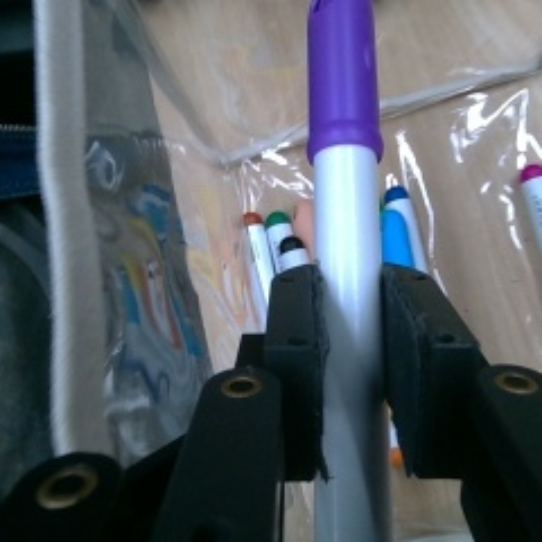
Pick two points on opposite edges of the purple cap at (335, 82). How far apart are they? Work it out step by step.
True span ~ 1.8 cm
Edge pixels: (308, 82), (376, 82)
Apparent span = 376 - 308 = 68 px
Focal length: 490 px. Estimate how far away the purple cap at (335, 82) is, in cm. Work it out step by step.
Depth = focal length * true span / apparent span = 490 * 1.8 / 68 = 13.0 cm
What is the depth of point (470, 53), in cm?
29.9
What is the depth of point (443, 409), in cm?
7.7
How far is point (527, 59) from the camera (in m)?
0.293
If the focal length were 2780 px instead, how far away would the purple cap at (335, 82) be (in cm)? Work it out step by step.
Depth = focal length * true span / apparent span = 2780 * 1.8 / 68 = 73.6 cm
